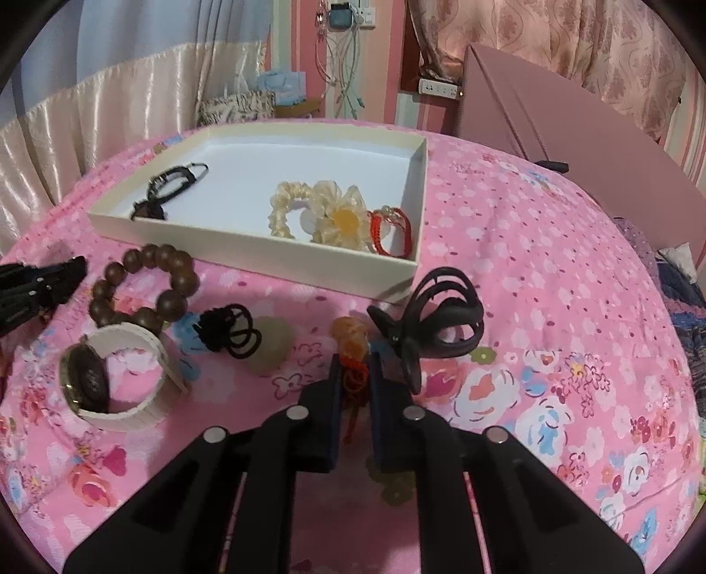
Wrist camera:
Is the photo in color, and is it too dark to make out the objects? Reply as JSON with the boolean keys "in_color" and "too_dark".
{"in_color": true, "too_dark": false}

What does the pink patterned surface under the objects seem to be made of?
It seems to be made of fabric, like a bed sheet.

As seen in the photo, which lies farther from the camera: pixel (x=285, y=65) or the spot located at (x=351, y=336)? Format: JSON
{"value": "pixel (x=285, y=65)"}

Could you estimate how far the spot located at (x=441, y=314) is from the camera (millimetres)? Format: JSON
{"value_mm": 116}

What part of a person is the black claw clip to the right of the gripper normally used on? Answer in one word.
Hair

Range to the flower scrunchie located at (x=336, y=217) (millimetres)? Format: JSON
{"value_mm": 171}

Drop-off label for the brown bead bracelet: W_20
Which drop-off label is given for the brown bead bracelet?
W_20

